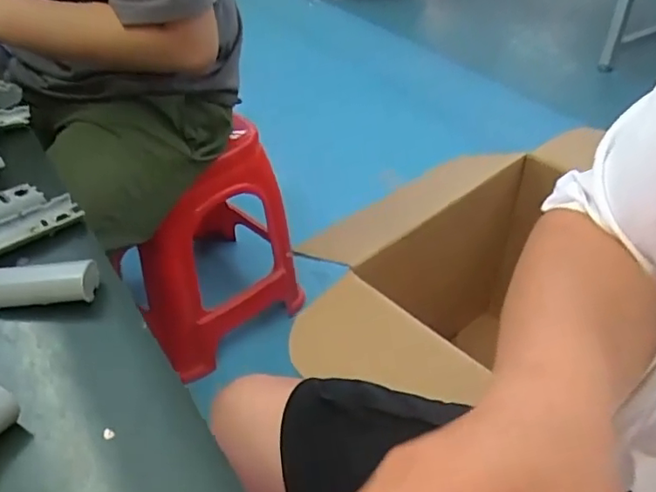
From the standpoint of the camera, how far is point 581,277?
35.0 cm

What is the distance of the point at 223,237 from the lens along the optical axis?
1719 millimetres

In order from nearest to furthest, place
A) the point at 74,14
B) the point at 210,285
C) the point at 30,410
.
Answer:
the point at 30,410
the point at 74,14
the point at 210,285

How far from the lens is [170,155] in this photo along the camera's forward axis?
92.9 centimetres

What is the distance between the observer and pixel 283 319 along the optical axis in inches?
57.51

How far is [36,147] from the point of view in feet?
1.815

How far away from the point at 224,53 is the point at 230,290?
3.171ft

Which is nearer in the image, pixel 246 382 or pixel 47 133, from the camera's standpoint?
pixel 246 382

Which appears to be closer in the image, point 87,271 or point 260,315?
point 87,271

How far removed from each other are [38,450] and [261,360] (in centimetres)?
116.7

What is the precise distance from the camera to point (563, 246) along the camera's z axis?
37.5cm

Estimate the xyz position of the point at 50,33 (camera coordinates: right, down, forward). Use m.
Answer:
(-0.384, -0.294, 0.776)

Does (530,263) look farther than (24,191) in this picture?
No

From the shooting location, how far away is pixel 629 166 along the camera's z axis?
0.344 meters

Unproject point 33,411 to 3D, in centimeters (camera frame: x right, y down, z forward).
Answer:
(-17.4, 9.8, 33.1)

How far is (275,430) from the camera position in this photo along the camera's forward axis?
63.2 cm

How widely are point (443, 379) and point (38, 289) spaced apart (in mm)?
778

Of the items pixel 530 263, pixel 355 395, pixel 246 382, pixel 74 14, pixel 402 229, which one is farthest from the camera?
pixel 402 229

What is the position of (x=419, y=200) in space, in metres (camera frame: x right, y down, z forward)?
(0.171, -0.087, 1.116)

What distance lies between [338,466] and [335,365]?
1.257 feet

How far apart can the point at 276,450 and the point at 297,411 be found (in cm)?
6.4

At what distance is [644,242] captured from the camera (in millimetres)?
347

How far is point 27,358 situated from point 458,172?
3.023ft
